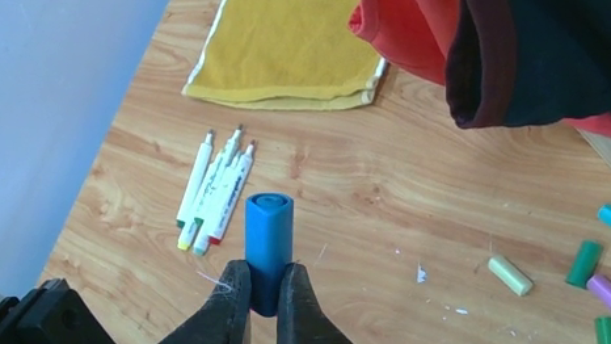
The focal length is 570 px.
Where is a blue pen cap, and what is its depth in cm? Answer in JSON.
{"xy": [269, 206], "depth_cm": 13.8}
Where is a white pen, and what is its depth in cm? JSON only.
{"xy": [207, 143], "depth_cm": 60.7}
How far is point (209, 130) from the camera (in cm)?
61.8
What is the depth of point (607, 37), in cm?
25.7
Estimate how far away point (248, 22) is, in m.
0.627
